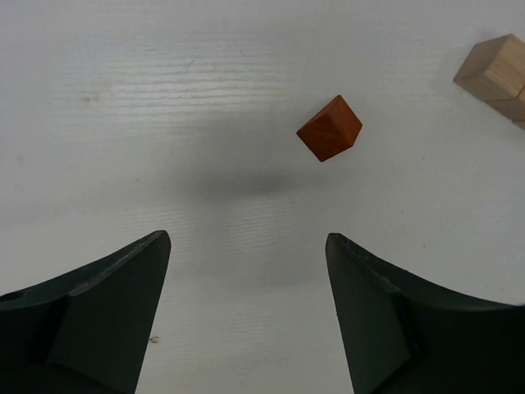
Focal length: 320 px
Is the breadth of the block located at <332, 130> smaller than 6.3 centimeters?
yep
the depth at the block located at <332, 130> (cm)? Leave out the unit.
21.2
